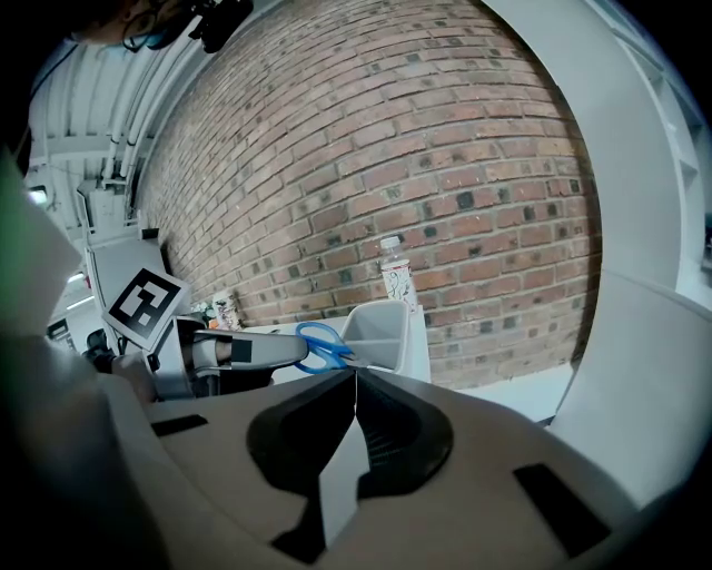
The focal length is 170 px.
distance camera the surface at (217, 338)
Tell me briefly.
That's 11.9 centimeters.
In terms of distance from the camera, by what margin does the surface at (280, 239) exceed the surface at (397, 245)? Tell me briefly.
I'd say 17.0 centimeters.
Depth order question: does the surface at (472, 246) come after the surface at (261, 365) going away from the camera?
Yes.
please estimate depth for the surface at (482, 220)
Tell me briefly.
34.2 centimeters or so.
